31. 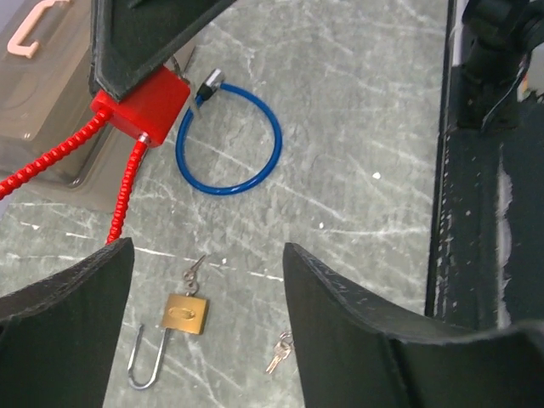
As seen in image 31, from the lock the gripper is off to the right.
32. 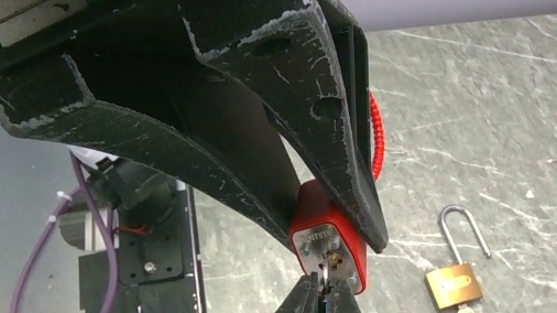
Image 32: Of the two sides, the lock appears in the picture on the right.
